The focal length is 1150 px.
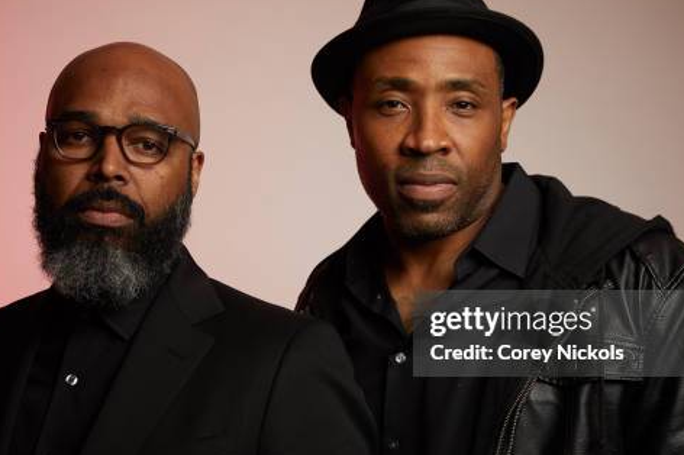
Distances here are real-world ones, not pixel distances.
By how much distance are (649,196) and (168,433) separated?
3217mm

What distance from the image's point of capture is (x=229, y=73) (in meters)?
5.00

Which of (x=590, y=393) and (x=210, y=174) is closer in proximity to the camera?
(x=590, y=393)

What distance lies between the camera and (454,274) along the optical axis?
115 inches

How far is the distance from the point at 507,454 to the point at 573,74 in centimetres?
275

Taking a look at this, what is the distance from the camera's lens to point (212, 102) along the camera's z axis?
4.96 meters

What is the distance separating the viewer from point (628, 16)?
503 cm

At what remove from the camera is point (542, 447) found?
264 centimetres

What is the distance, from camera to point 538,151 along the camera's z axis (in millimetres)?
4946

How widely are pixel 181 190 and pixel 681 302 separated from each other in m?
1.19

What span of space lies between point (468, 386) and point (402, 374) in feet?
0.55

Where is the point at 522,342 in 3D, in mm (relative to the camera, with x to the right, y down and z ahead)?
(430, 274, 2740)

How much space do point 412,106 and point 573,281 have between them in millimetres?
585

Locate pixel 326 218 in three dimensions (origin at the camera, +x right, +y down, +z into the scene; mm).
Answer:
(-66, -41, 4949)

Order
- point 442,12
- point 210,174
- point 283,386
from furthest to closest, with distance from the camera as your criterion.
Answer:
point 210,174, point 442,12, point 283,386

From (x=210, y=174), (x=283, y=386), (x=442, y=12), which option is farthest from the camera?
(x=210, y=174)

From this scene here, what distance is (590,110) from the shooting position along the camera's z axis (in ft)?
16.4

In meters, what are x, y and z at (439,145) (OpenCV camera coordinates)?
(0.24, -0.20, 2.79)

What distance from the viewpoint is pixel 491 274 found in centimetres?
288

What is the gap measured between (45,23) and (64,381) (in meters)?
2.94

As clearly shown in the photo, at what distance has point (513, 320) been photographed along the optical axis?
279 cm

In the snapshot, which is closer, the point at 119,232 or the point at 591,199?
the point at 119,232

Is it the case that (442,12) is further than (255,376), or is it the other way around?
(442,12)
